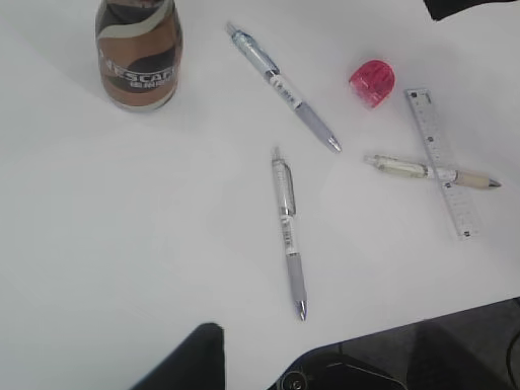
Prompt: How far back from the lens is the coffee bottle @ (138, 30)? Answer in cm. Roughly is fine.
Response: 31 centimetres

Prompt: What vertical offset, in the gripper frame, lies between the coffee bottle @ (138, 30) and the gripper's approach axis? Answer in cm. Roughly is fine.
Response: Up by 7 centimetres

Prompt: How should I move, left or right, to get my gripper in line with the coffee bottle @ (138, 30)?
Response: Left

